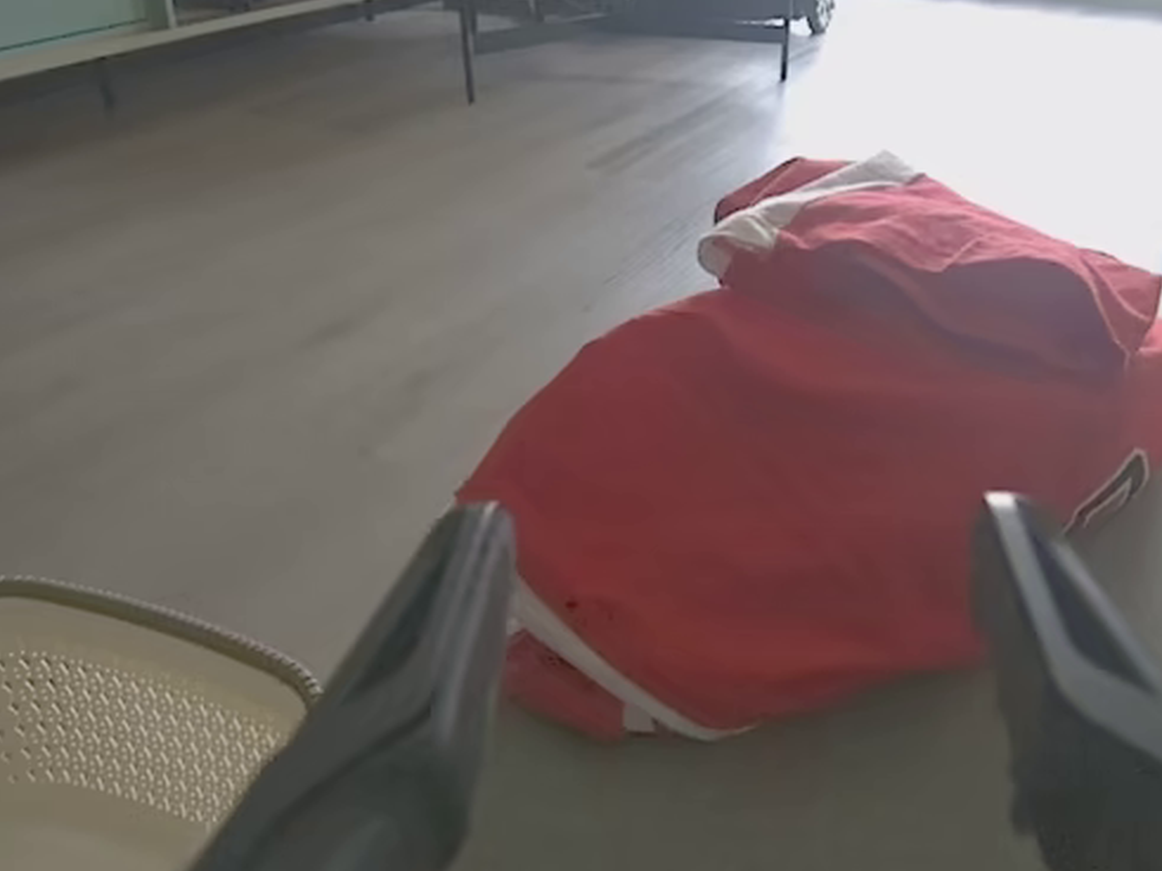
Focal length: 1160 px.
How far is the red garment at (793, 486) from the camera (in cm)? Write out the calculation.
Actual size ≈ 18.8 cm
Opposite edges: (566, 720), (1040, 234)
Size in pixels = √((1040 - 566)² + (720 - 234)²) = 679 px
Distance from the camera = focal length × actual size / size in pixels = 1160 × 18.8 / 679 = 32.1 cm
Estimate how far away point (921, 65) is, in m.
2.525
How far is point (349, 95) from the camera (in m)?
2.205
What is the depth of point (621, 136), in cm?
200.9
